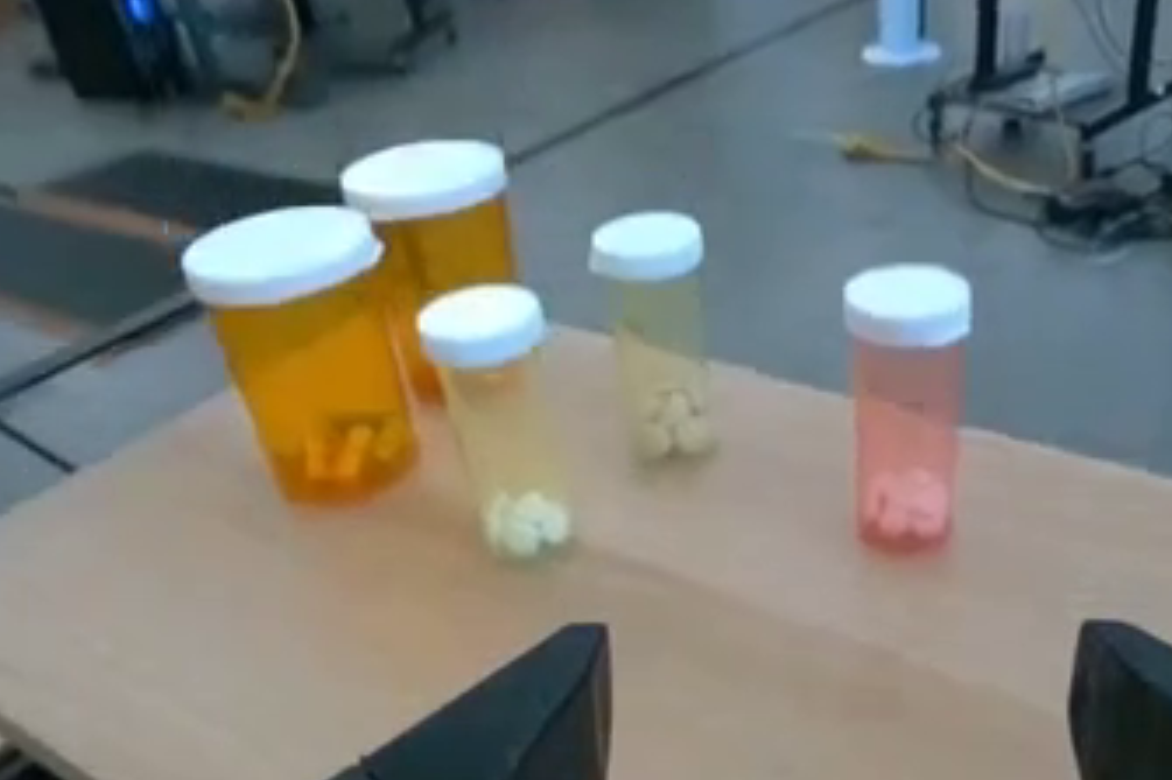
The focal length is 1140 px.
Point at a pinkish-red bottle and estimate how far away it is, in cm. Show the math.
Position in the image: (904, 299)
Opposite edges: (907, 267), (907, 550)
Span in pixels = 550 - 267 = 283 px
Physical span ≈ 6.4 cm
Depth = focal length × physical span / span in pixels = 1140 × 6.4 / 283 = 25.8 cm
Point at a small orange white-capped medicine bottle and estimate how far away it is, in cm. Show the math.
Position in the image: (281, 274)
Opposite edges: (261, 215), (383, 486)
Span in pixels = √((383 - 261)² + (486 - 215)²) = 297 px
Physical span ≈ 7.6 cm
Depth = focal length × physical span / span in pixels = 1140 × 7.6 / 297 = 29.2 cm
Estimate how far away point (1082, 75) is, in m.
3.282
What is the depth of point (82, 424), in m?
2.338
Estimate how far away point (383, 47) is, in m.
4.455
